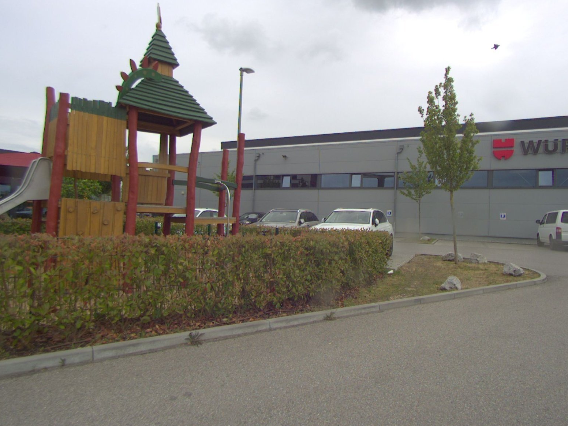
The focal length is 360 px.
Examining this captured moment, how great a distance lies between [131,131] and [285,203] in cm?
2370

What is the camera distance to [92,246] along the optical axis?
3.78 meters

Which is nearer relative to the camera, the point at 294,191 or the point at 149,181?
the point at 149,181

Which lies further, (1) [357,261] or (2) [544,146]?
(2) [544,146]

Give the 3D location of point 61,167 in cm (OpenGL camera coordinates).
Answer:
(-446, 88, -725)

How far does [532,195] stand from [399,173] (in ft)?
27.5

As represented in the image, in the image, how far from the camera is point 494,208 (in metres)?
23.4

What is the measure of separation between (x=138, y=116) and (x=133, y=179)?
7.01 feet

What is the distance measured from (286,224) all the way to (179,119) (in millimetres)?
4125

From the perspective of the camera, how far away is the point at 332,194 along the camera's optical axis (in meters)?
28.3

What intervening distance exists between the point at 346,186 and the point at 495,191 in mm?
9964

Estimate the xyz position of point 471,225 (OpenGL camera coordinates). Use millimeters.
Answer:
(12476, -785, -23969)

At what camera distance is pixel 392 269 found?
9.22 m

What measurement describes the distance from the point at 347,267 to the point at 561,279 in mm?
6090

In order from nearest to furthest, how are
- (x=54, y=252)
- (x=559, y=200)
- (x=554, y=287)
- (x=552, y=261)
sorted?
(x=54, y=252)
(x=554, y=287)
(x=552, y=261)
(x=559, y=200)

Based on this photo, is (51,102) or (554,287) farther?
(554,287)

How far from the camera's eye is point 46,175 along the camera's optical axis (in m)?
6.10

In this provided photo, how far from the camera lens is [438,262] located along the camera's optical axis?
10.8 metres

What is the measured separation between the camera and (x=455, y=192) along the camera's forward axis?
2446 cm

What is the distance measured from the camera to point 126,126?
21.8 feet

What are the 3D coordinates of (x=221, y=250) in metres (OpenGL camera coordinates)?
(-0.81, -0.48, -4.72)

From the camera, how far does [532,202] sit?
74.1 ft

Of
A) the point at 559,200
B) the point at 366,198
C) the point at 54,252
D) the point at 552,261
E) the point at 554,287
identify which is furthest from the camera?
the point at 366,198
